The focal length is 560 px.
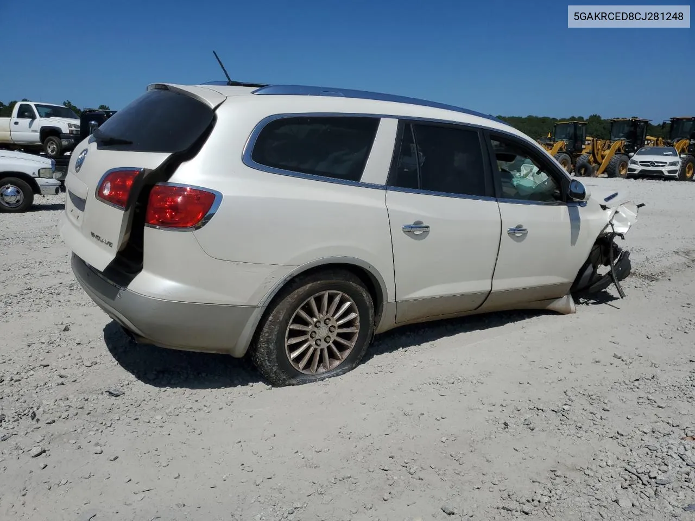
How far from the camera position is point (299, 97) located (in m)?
3.49

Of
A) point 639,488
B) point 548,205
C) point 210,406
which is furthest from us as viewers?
point 548,205

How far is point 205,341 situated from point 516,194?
273 cm

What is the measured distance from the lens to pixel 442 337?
4.59 m

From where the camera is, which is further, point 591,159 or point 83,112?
point 591,159

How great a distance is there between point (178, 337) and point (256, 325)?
1.45 ft

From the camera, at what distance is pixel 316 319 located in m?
3.55

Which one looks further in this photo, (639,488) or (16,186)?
(16,186)

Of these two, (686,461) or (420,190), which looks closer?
(686,461)

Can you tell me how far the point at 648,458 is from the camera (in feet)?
9.72

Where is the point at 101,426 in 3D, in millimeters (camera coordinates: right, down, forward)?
(-1363, 918, 3121)

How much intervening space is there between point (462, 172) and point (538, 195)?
901 mm

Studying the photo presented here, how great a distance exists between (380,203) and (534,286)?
1841 millimetres

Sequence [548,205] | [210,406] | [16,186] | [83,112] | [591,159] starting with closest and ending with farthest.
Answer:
1. [210,406]
2. [548,205]
3. [16,186]
4. [83,112]
5. [591,159]

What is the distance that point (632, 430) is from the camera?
3246 millimetres

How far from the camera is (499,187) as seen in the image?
4.38 meters

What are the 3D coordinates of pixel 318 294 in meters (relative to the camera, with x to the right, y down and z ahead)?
(-0.18, 0.21, 3.50)

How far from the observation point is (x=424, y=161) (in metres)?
3.97

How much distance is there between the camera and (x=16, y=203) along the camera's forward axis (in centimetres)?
1025

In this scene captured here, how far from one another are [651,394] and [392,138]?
2392mm

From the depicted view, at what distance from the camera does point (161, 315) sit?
10.1 feet

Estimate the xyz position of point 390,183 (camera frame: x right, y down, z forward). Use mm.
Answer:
(286, -513, 3740)

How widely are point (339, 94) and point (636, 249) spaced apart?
6.08 metres
